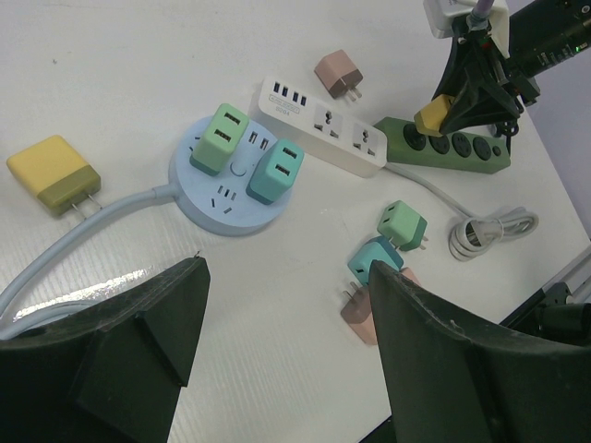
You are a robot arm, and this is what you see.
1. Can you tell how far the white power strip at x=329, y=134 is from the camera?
37.6 cm
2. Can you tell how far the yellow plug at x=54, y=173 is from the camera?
24.7 cm
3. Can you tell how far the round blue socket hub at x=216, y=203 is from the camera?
29.8 cm
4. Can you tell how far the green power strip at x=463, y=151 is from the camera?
48.4 cm
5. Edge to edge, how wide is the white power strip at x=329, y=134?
5.9 cm
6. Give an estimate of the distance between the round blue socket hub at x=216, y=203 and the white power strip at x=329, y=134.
14.7 cm
